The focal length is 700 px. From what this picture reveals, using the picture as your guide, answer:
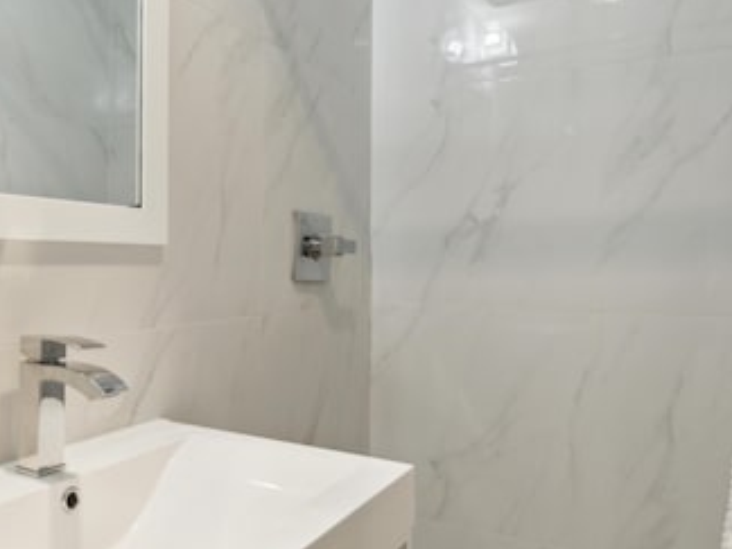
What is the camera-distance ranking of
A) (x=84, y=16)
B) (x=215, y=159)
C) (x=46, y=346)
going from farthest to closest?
(x=215, y=159) > (x=84, y=16) > (x=46, y=346)

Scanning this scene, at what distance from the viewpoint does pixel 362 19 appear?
73.1 inches

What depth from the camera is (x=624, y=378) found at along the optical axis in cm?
168

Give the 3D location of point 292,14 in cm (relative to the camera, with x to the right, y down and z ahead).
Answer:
(-17, -58, 152)

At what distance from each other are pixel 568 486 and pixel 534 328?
1.22 feet

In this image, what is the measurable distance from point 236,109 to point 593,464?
1141 millimetres

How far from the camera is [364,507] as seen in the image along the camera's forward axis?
82 cm

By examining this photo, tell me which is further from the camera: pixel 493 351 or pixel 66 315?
pixel 493 351

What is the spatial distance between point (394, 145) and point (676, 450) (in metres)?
0.97

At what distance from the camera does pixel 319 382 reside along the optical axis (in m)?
1.67

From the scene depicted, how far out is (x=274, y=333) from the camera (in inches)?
58.1

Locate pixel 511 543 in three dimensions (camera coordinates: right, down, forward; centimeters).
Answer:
(34, 65, 178)

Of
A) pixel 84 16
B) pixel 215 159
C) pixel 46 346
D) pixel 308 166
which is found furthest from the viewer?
pixel 308 166

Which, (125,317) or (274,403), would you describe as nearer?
(125,317)

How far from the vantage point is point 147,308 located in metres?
1.12

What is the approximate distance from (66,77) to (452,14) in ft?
3.71

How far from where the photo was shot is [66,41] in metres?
0.97

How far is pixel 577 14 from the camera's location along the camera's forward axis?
5.55 ft

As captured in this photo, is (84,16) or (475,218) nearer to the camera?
(84,16)

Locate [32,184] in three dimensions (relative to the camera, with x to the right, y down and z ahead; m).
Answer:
(-0.46, -0.13, 0.90)

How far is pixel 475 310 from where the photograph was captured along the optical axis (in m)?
1.81

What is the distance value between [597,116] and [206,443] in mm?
1181

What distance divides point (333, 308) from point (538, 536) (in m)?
0.73
